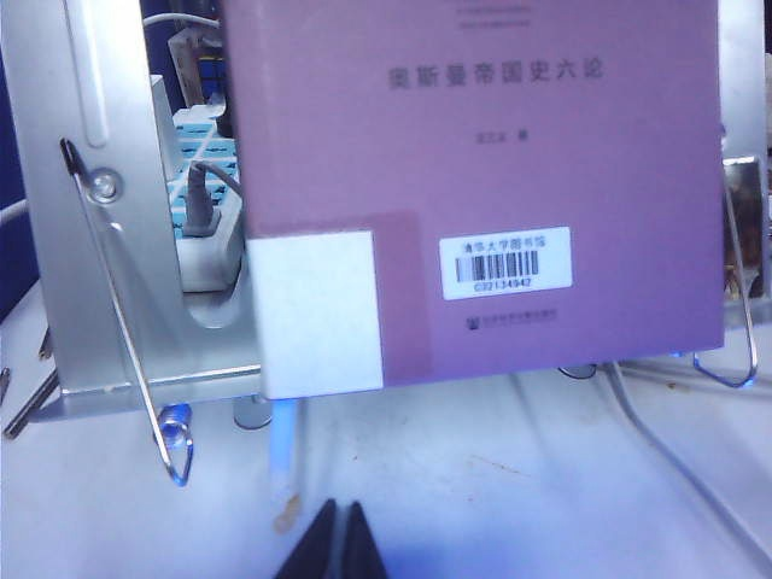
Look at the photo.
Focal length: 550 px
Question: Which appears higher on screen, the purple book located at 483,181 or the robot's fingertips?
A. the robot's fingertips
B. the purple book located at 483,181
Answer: B. the purple book located at 483,181

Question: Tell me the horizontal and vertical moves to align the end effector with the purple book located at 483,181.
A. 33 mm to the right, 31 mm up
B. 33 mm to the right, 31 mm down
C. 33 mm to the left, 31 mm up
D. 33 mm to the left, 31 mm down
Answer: A. 33 mm to the right, 31 mm up

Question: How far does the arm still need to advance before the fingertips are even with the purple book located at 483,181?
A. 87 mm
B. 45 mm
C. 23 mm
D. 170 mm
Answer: A. 87 mm

